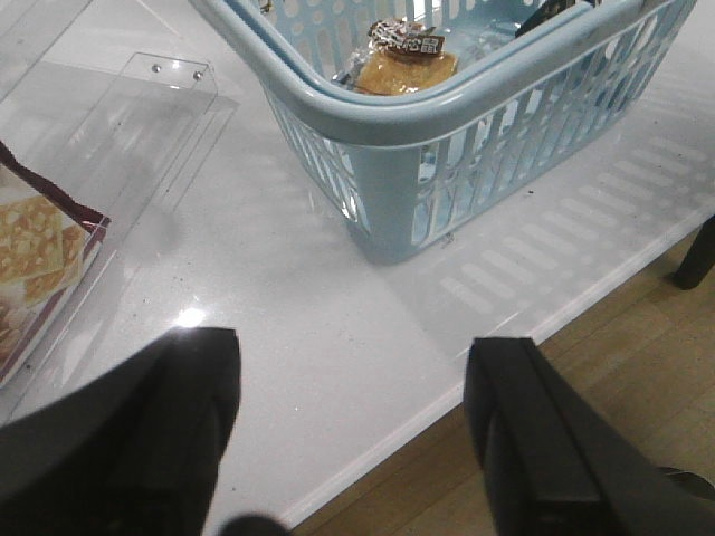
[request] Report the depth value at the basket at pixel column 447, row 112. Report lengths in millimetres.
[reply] about 234 millimetres
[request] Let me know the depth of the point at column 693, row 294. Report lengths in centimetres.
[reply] about 122.1 centimetres
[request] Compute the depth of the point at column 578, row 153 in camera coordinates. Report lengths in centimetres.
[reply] about 44.3 centimetres
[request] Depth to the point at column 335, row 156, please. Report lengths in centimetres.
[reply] about 33.0 centimetres
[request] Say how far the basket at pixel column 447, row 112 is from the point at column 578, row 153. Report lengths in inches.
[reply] about 9.9 inches
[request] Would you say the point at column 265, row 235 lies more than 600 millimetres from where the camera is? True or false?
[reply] false
